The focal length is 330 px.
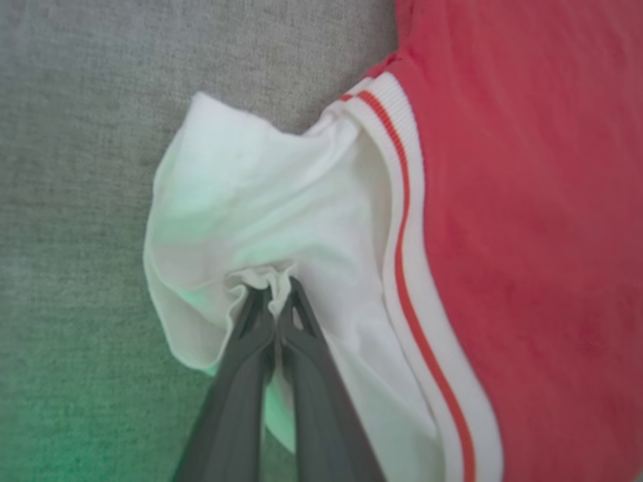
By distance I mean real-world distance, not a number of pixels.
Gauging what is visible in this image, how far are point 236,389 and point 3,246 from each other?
0.220ft

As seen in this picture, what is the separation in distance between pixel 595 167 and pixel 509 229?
0.069 m

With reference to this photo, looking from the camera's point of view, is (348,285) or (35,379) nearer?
(35,379)

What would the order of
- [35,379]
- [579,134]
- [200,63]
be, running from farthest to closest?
1. [579,134]
2. [200,63]
3. [35,379]

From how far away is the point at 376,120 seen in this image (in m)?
0.109

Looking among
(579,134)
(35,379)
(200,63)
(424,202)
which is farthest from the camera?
(579,134)

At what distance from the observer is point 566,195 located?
16.3 centimetres

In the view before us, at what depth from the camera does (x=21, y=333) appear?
7.2 centimetres

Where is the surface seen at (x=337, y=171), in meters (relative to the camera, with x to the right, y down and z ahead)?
(0.005, -0.023, 0.112)

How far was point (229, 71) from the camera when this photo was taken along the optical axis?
0.099 m

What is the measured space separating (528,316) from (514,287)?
0.015 meters

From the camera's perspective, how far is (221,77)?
0.098 metres

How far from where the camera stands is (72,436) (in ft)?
0.245

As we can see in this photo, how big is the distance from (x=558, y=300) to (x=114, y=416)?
0.172 m

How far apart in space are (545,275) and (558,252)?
14mm

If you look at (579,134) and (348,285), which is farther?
(579,134)

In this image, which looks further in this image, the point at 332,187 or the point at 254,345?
the point at 332,187

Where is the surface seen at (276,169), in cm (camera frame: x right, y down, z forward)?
(-1.4, -2.2, 10.1)

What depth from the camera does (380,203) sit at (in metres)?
0.118

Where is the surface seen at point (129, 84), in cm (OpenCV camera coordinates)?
(-5.3, -4.4, 8.4)

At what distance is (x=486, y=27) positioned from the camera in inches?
5.81

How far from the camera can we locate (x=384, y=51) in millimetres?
124

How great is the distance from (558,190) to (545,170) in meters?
0.011
